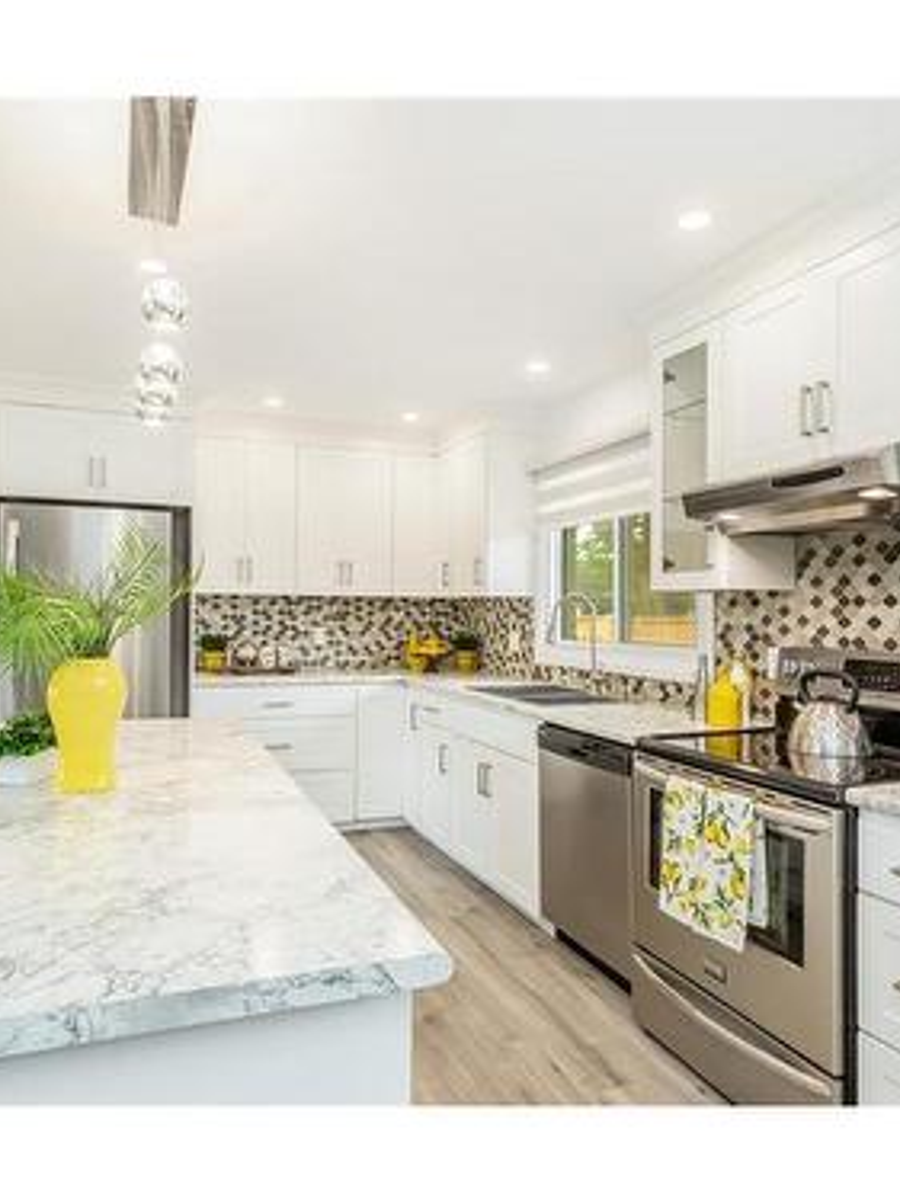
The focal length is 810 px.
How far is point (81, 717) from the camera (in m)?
1.741
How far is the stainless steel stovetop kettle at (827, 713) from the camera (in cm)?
220.9
